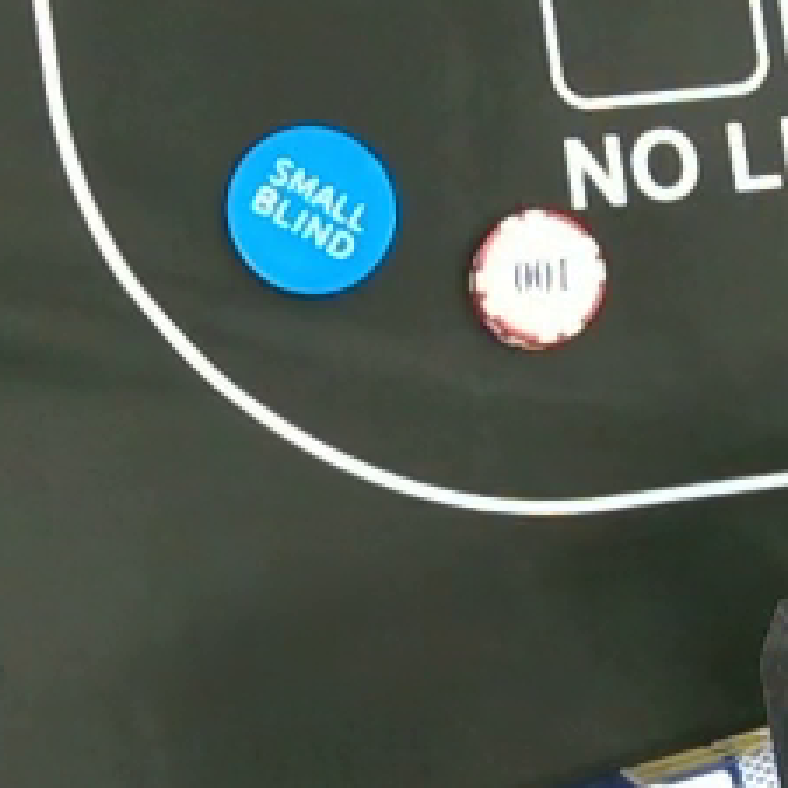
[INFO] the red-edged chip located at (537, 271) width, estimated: 41 mm
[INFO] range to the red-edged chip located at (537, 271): 415 mm
